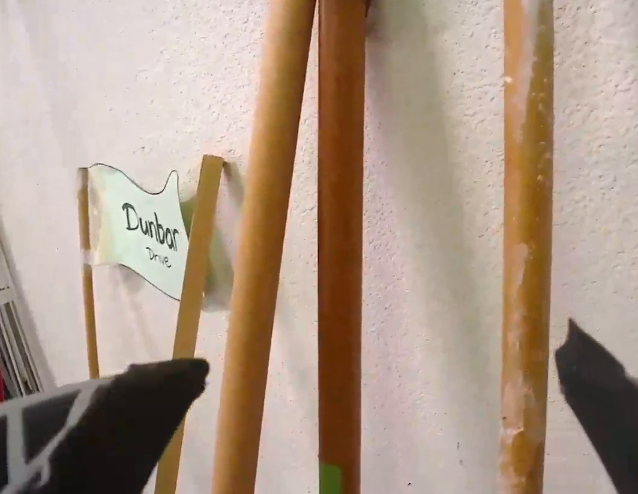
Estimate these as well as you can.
Q: Looking at this photo, what's the depth of the point at (x=302, y=126)? No need to be exact. Answer in a sentence.
A: The camera's distance to the point at (x=302, y=126) comes out to 49 centimeters.
Q: How much distance separates the camera from the point at (x=60, y=61)? No need to be exact. Answer in a sentence.
A: From the viewpoint of this photo, the point at (x=60, y=61) is 72 centimeters away.
Q: Estimate how far from the lens the point at (x=58, y=51) is. No need to be exact. Answer in a sentence.
A: Along the camera's viewing axis, the point at (x=58, y=51) is 72 centimeters out.
Q: From the camera, how far is the point at (x=80, y=357)? No need to be exact. Answer in a sentence.
A: From the lens, the point at (x=80, y=357) is about 101 centimeters away.
